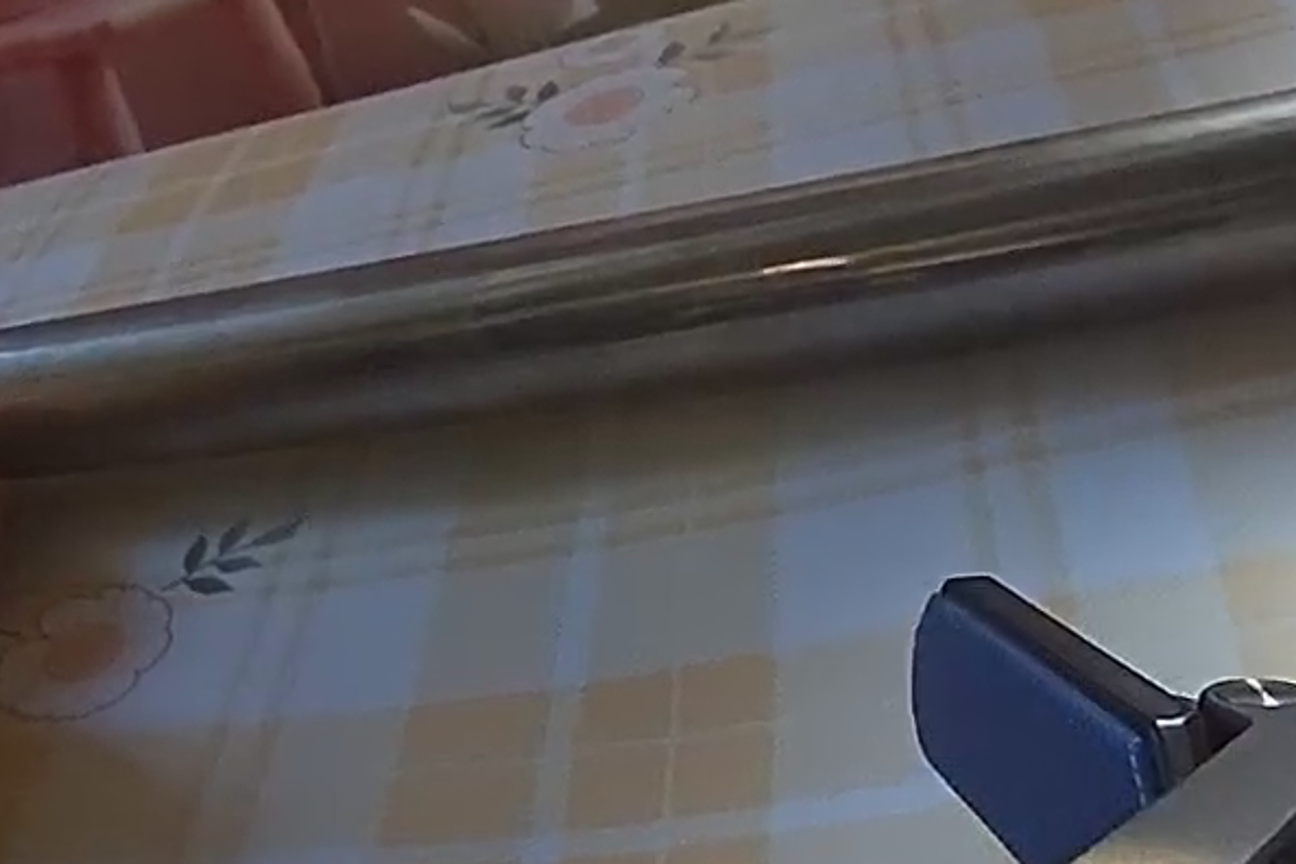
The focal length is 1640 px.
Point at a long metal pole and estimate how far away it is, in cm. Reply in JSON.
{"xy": [1144, 217], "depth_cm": 20.9}
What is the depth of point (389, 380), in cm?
25.1
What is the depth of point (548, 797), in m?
0.19
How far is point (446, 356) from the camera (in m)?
0.25
